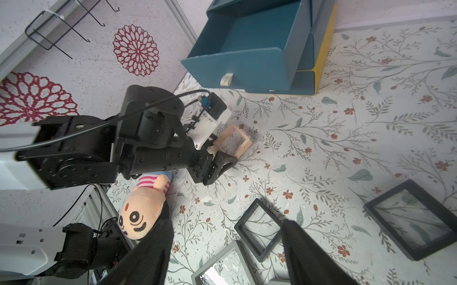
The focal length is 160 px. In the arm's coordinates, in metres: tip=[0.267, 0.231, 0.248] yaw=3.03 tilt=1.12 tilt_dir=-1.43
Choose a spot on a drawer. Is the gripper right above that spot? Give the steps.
Drawer: at (237, 66)
Going straight down, the gripper lands at: (290, 247)
Error right in the image ≈ -0.001 m
Error up in the image ≈ 0.201 m
Image right, in the arm's axes = (cos(yaw), sin(yaw)) = (cos(3.03), sin(3.03)) = (-0.994, 0.111)
Image up, in the arm's axes = (-sin(yaw), cos(yaw)) = (-0.111, -0.994)
Move = error right · image right + error up · image up = -0.001 · (-0.994, 0.111) + 0.201 · (-0.111, -0.994) = (-0.021, -0.200) m
New position = tip + move = (0.267, 0.231) + (-0.021, -0.200) = (0.246, 0.031) m
Distance to move = √((-0.021)² + (-0.200)²) = 0.201 m
Lined up (within 0.02 m)? 0.201 ≥ 0.02, so no
